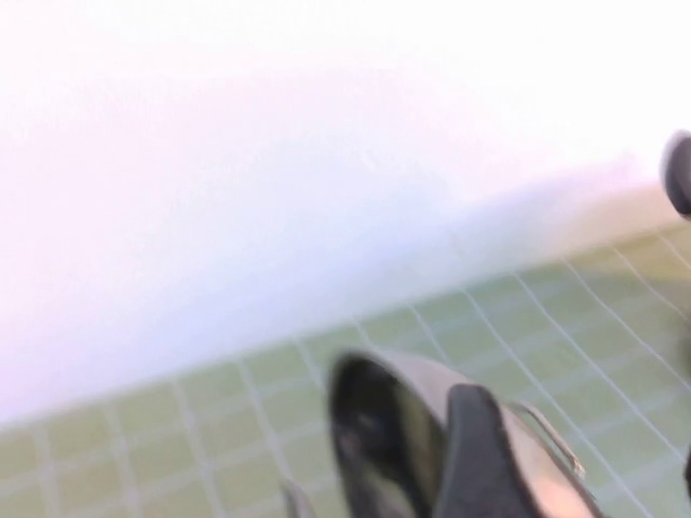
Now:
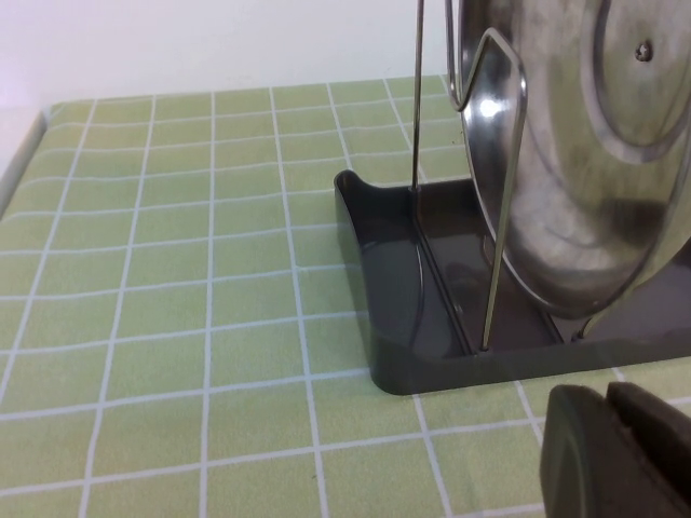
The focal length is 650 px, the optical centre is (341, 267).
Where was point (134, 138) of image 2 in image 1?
out of view
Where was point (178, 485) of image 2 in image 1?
out of view
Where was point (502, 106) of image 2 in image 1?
out of view
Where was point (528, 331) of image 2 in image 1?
out of view
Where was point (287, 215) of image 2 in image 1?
out of view
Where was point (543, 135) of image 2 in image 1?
out of view
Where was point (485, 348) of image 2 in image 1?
out of view
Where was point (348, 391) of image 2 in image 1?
out of view
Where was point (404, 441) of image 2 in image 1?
out of view
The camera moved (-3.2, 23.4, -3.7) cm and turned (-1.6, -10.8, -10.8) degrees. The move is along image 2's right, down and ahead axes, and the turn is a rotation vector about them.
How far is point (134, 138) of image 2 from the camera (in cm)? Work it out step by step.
Match in image 1: out of view, so can't triangulate
Estimated depth ≈ 52.4 cm
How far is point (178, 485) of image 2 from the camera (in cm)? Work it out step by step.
Match in image 1: out of view, so can't triangulate
Estimated depth ≈ 28.4 cm
